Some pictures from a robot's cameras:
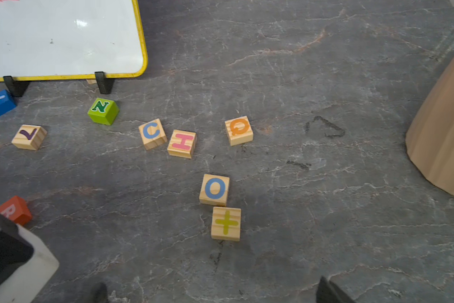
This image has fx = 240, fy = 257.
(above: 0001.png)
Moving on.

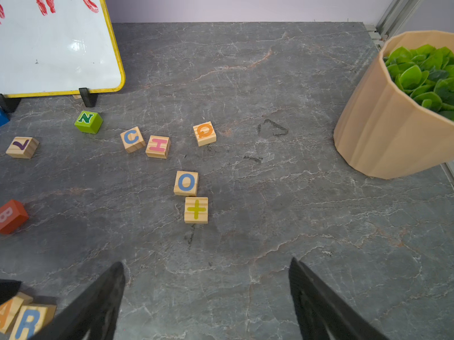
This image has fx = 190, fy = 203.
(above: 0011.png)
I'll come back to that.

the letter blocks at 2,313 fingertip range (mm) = 258
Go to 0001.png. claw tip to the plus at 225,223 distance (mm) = 158
